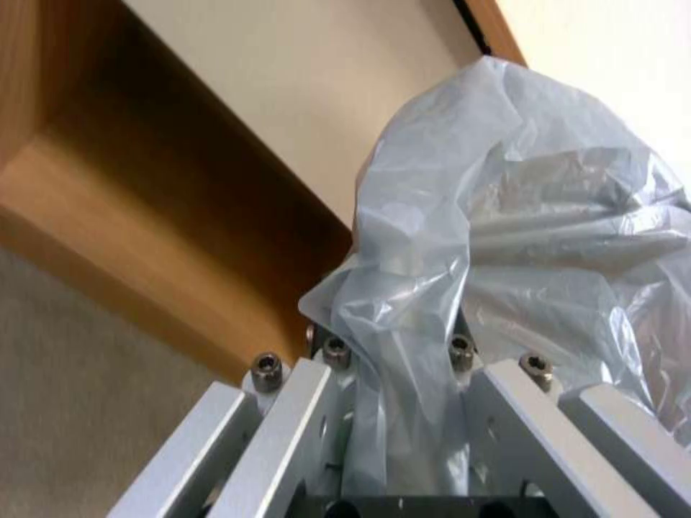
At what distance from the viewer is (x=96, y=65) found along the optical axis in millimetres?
415

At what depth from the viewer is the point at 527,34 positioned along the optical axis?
22.5 centimetres

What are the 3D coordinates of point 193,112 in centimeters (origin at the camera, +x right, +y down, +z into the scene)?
(-23.6, -16.8, 53.7)

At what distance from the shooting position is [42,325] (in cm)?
35.2

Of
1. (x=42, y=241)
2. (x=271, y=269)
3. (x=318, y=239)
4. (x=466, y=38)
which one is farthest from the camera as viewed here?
(x=318, y=239)

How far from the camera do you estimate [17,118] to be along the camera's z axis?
0.297m

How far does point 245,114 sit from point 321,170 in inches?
2.58

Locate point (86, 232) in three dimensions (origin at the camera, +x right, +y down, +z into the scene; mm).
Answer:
(-265, -20, 353)

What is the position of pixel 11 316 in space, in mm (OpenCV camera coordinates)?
(-327, 43, 337)

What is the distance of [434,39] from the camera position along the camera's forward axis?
222mm

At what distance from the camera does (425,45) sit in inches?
8.86

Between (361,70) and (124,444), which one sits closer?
(361,70)

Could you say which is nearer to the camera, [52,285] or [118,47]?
[52,285]

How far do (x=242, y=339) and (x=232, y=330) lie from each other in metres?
0.015

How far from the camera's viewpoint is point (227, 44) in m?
0.231

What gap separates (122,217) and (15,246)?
0.315 ft

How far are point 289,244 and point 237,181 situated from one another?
0.368 ft

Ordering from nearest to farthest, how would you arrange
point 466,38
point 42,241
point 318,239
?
point 466,38, point 42,241, point 318,239

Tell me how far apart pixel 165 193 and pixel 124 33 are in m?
0.173

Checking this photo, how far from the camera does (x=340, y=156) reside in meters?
0.274

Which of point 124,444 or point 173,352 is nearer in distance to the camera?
point 124,444

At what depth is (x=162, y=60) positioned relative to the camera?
20.76 inches

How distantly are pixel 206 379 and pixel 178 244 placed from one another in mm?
138
